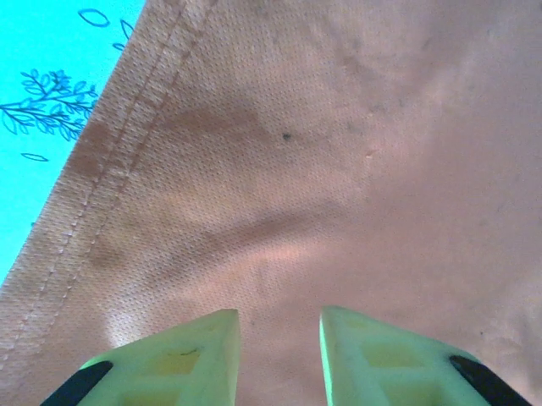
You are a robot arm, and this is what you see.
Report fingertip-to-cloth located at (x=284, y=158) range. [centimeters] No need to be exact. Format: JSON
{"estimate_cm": 6}
